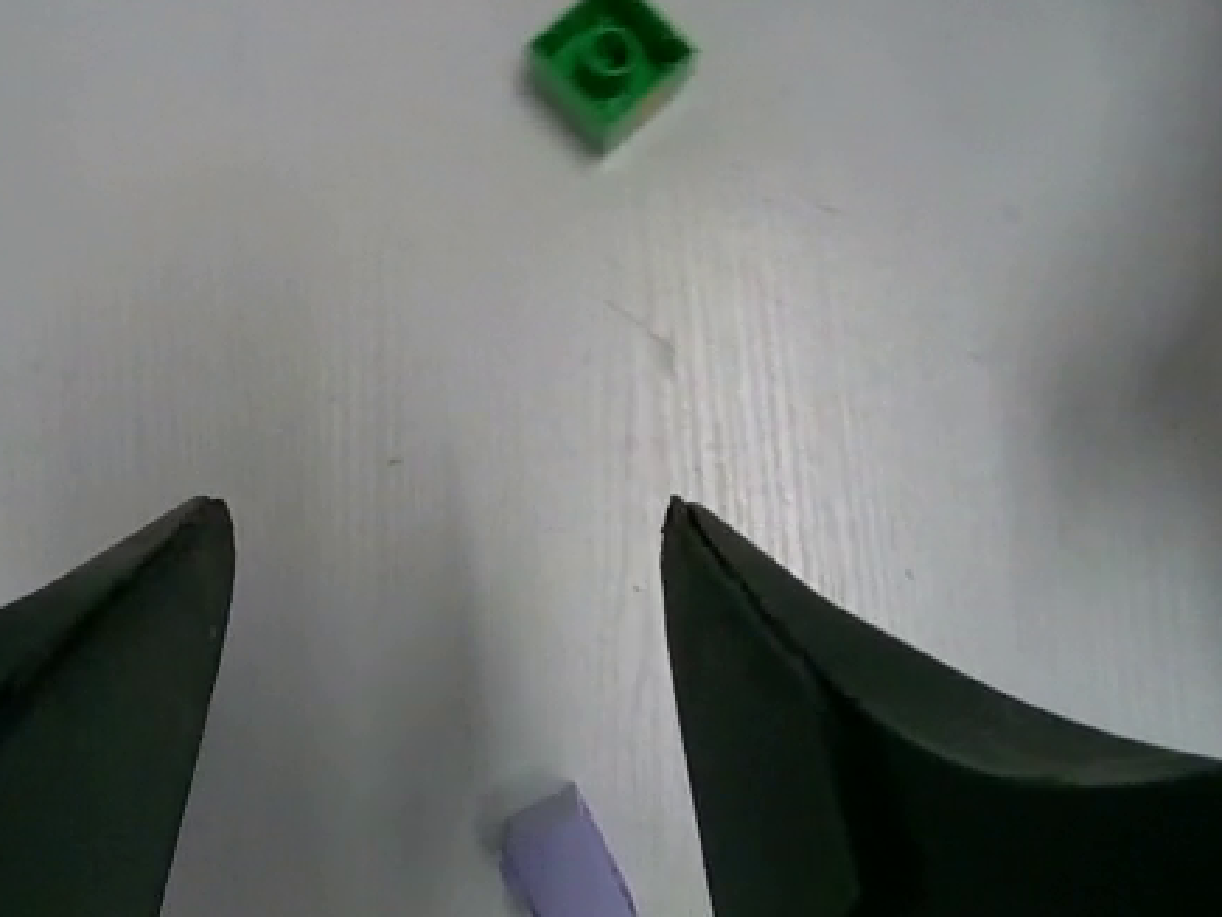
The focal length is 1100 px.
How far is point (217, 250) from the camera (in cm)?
30.2
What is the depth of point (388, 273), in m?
0.299
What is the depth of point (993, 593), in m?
0.284
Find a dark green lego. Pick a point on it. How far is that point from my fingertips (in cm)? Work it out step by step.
Where the fingertips would meet: pixel (445, 529), depth ≈ 14.9 cm
Dark green lego: pixel (612, 60), depth ≈ 29.3 cm
Ahead = object depth - fingertip depth = 29.3 - 14.9 = 14.4 cm
Right of the fingertips ≈ 3.9 cm
Down from the fingertips ≈ -10.9 cm
Distance = sqrt(ahead^2 + right^2 + down^2) = sqrt(14.4^2 + 3.9^2 + (-10.9)^2) = 18.5 cm
